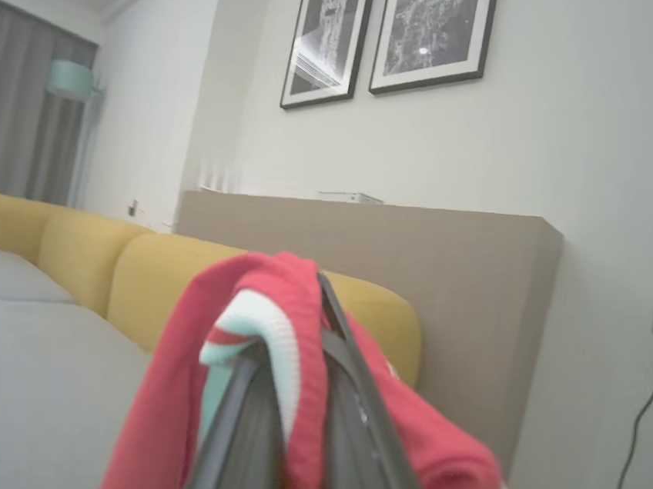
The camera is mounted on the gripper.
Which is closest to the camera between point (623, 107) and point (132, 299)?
Point (623, 107), by the look of it.
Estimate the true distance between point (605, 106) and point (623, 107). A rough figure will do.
Around 4 cm.
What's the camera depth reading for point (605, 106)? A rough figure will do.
That's 97 cm.
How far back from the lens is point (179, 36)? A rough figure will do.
The depth is 202 cm.
